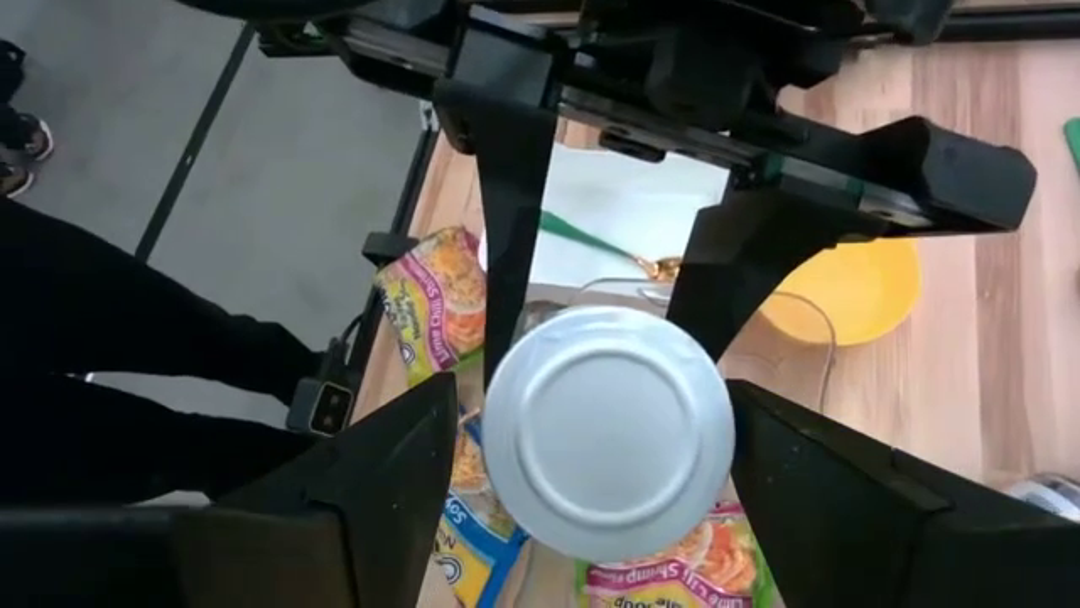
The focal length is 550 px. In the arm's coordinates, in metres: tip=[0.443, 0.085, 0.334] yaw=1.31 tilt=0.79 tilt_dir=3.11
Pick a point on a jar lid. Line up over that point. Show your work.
Jar lid: pixel (610, 433)
Spot straight below the gripper: (593, 399)
Gap right in the picture ≈ 0.004 m
Gap up in the picture ≈ -0.009 m
Picture right, in the arm's axes = (cos(yaw), sin(yaw)) = (cos(1.31), sin(1.31)) = (0.258, 0.966)
Picture up, in the arm's axes = (-sin(yaw), cos(yaw)) = (-0.966, 0.258)
Move = gap right · picture right + gap up · picture up = 0.004 · (0.258, 0.966) + (-0.009) · (-0.966, 0.258) = (0.010, 0.002) m
Target = tip + move = (0.443, 0.085) + (0.010, 0.002) = (0.453, 0.087) m
Distance to move = √(0.010² + 0.002²) = 0.010 m
Lined up before moving (within 0.02 m)? 0.010 < 0.02, so yes
